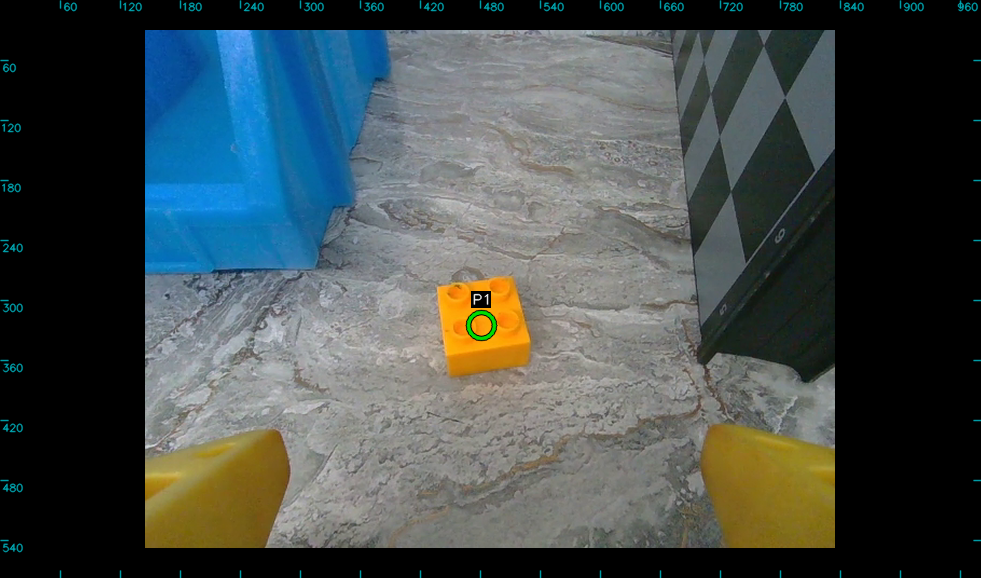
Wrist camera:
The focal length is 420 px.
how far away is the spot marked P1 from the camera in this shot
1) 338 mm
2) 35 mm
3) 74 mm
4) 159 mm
4)
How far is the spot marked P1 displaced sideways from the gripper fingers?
Left: 4 mm.
